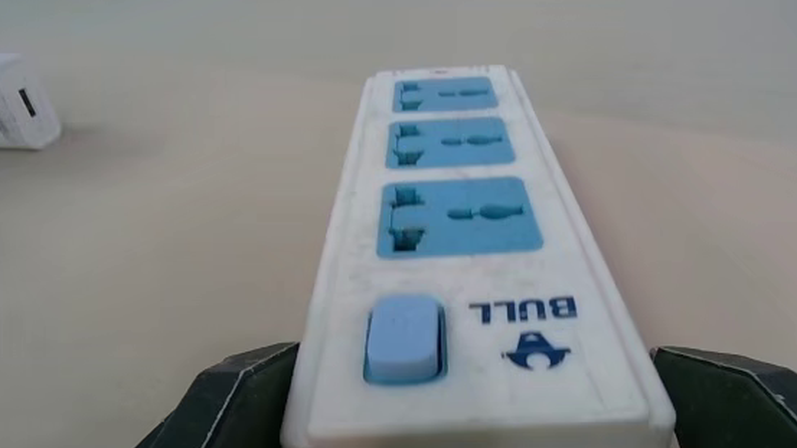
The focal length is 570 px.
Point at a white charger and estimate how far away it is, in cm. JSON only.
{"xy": [12, 101], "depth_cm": 21.9}
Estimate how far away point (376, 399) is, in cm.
7.9
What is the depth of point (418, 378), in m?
0.082
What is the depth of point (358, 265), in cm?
10.6
